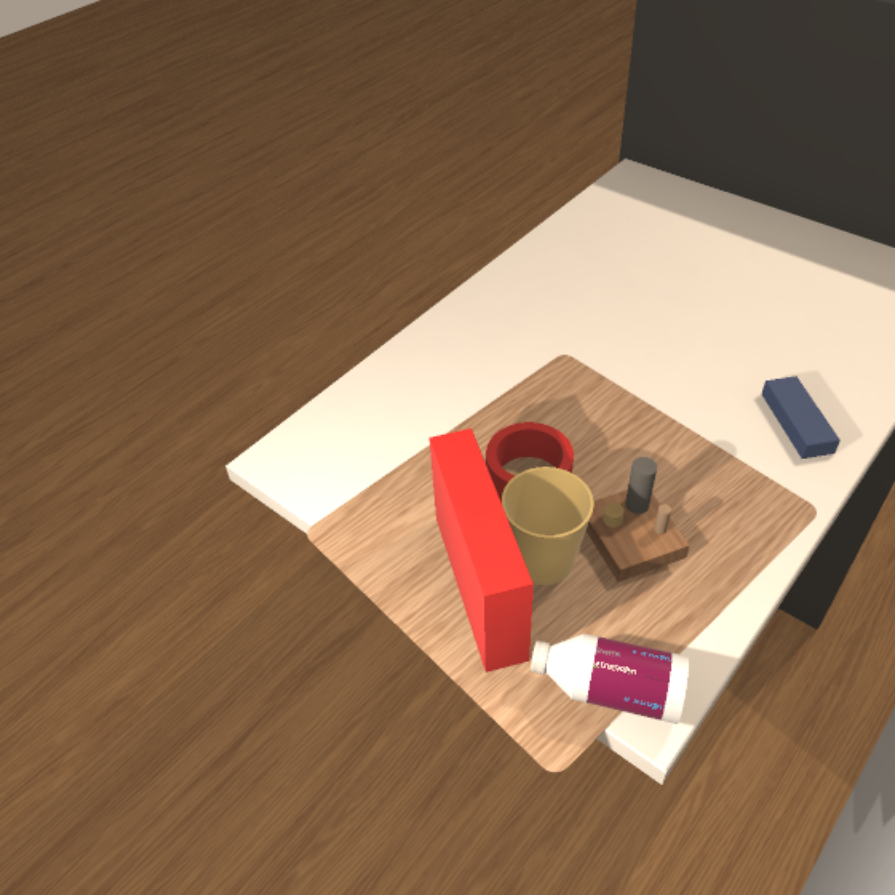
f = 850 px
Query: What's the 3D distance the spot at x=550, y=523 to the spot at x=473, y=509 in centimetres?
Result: about 15.4cm
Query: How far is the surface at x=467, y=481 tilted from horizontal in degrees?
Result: about 0 deg
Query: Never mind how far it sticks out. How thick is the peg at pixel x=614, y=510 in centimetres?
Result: about 2.1cm
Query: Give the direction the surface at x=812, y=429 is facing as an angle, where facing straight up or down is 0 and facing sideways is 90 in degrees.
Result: about 0 deg
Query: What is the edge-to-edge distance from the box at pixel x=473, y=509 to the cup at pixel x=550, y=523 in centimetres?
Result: about 0.7cm
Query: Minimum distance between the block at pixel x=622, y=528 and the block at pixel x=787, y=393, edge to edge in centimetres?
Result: about 19.9cm
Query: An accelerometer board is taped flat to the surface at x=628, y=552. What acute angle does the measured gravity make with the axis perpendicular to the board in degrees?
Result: about 0 deg
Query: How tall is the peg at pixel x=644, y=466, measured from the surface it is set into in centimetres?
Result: about 6.4cm
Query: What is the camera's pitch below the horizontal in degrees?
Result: about 47 deg
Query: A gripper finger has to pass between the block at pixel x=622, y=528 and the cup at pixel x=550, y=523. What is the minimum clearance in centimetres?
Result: about 2.5cm
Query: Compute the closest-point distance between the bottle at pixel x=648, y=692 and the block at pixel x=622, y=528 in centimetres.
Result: about 9.4cm
